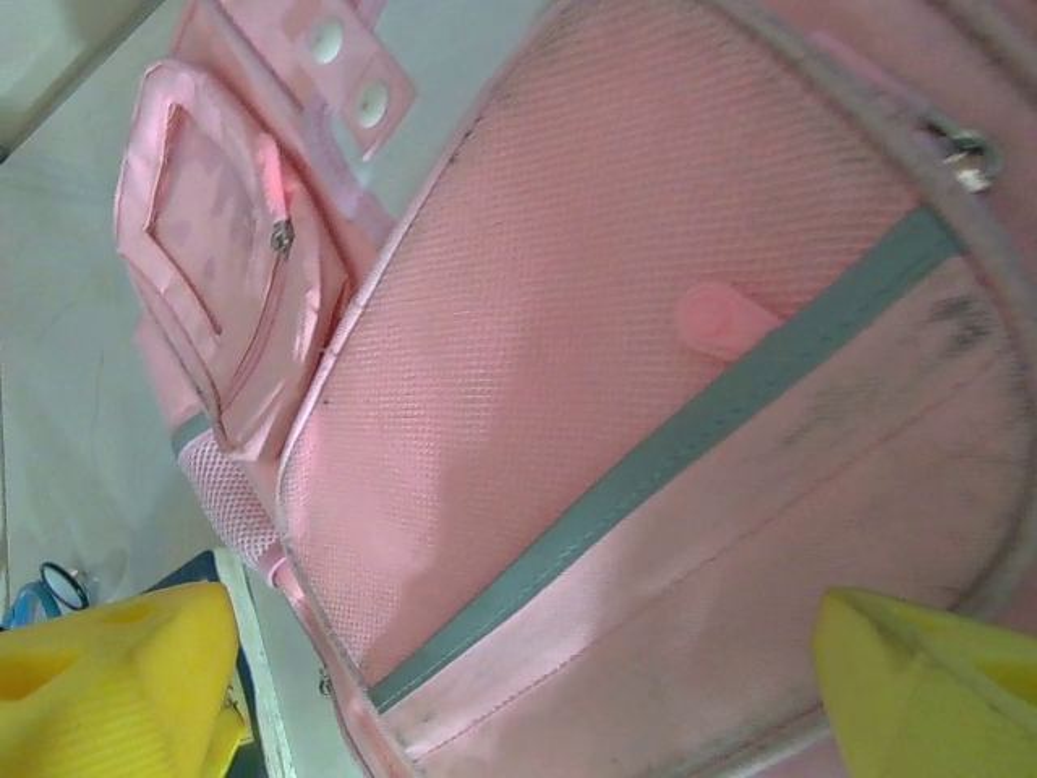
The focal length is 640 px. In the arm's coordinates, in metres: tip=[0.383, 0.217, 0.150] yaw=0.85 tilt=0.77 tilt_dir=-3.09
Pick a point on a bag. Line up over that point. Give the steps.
Bag: pixel (671, 368)
Going straight down, the gripper lands at: (648, 560)
Error right in the image ≈ 0.006 m
Error up in the image ≈ 0.040 m
Image right, in the arm's axes = (cos(yaw), sin(yaw)) = (cos(0.85), sin(0.85)) = (0.660, 0.751)
Image up, in the arm's axes = (-sin(yaw), cos(yaw)) = (-0.751, 0.660)
Move = error right × image right + error up × image up = 0.006 × (0.660, 0.751) + 0.040 × (-0.751, 0.660) = (-0.026, 0.031) m
Target = tip + move = (0.383, 0.217) + (-0.026, 0.031) = (0.357, 0.248) m
Distance to move = √((-0.026)² + 0.031²) = 0.040 m
Already lined up (within 0.02 m)? 0.040 ≥ 0.02, so no
